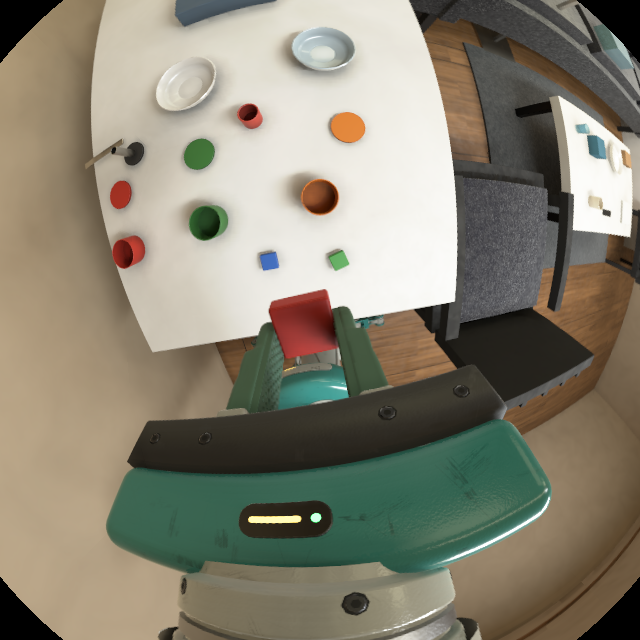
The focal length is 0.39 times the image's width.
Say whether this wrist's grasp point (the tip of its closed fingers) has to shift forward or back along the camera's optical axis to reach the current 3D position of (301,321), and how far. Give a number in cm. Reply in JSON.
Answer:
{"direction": "back", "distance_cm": 1.8}

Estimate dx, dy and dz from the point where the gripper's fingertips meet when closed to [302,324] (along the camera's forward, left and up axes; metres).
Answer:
(-0.017, 0.002, 0.003)

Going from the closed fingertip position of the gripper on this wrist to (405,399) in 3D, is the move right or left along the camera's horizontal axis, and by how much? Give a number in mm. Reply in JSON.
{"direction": "right", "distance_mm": 30}

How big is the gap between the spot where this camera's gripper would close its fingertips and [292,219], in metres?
0.375

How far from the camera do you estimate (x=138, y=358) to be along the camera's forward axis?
802 millimetres

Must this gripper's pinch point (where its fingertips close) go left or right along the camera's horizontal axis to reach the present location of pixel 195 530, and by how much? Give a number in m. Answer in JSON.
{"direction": "left", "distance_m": 0.019}

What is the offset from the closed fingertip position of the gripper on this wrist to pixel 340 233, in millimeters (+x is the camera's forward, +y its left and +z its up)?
(330, -49, 181)

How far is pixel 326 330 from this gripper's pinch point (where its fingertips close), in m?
0.019

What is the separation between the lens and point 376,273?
526 mm

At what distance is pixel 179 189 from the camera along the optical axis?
1.342 ft

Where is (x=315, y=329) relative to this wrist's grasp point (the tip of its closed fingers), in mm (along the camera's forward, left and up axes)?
(-15, -5, 0)

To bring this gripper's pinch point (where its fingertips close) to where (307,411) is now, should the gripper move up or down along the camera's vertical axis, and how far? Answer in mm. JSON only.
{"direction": "down", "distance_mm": 19}

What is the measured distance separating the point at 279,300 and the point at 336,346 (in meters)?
0.042

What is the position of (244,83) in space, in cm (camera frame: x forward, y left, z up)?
(31.7, 15.1, 47.4)

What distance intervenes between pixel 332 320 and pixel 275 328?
0.105ft

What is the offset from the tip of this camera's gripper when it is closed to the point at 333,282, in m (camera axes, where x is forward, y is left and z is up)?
(0.377, -0.037, 0.086)

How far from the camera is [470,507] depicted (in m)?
0.030

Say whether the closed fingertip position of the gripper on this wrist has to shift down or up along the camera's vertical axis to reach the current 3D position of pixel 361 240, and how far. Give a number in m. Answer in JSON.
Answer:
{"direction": "up", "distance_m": 0.170}

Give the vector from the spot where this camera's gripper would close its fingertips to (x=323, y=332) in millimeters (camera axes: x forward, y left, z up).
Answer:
(-14, -10, -2)

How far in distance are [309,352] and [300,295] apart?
0.110ft
